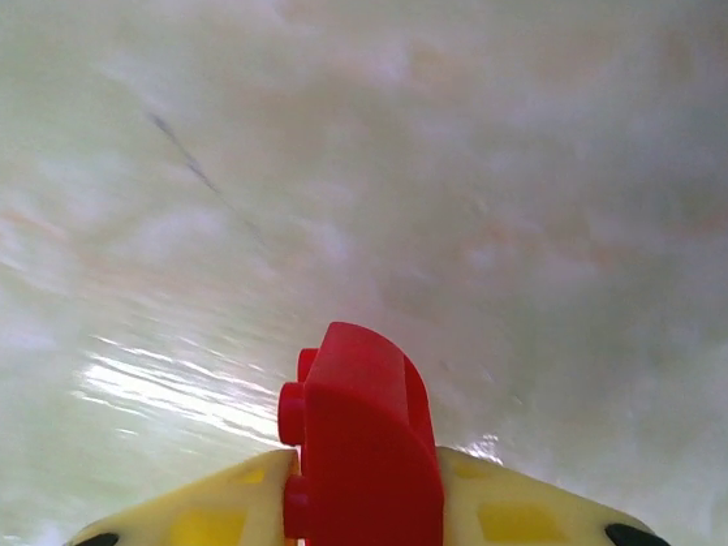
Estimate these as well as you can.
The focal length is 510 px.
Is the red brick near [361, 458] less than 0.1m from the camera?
yes
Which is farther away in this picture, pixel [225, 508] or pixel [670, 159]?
Pixel [670, 159] is more distant.
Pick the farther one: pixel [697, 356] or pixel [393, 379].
I'd go with pixel [697, 356].
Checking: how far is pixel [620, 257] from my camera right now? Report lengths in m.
Roughly 0.109m.
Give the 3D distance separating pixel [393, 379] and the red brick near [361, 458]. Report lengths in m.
That's roughly 0.014m.
